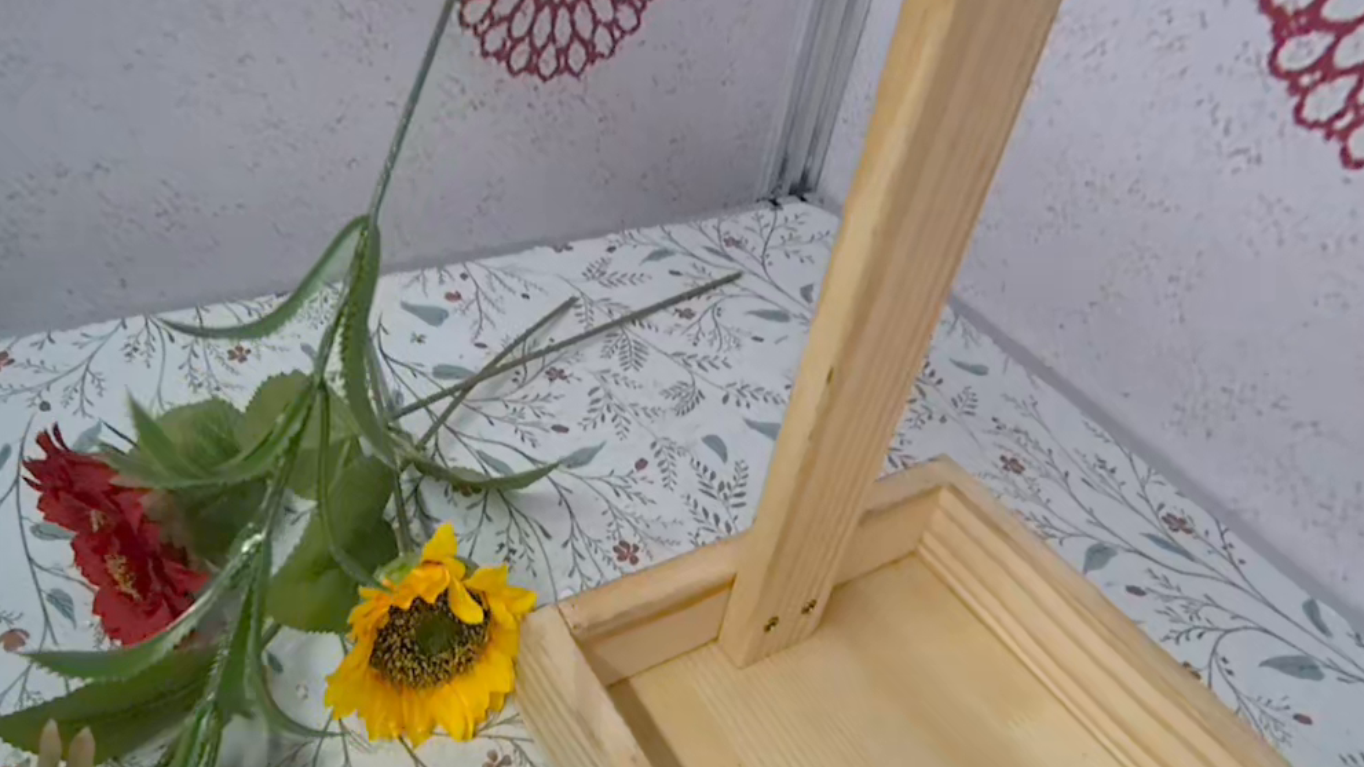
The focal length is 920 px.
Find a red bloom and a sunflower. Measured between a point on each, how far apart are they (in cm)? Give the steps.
Red bloom: pixel (141, 570), depth ≈ 35.8 cm
Sunflower: pixel (435, 628), depth ≈ 37.0 cm
Difference in the image plane ≈ 11.4 cm
Depth difference = 37.0 - 35.8 = 1.2 cm
Distance = sqrt(difference in the image plane^2 + depth difference^2) = sqrt(11.4^2 + 1.2^2) = 11.5 cm
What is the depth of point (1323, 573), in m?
0.54
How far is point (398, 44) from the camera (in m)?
0.61
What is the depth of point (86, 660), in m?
0.34
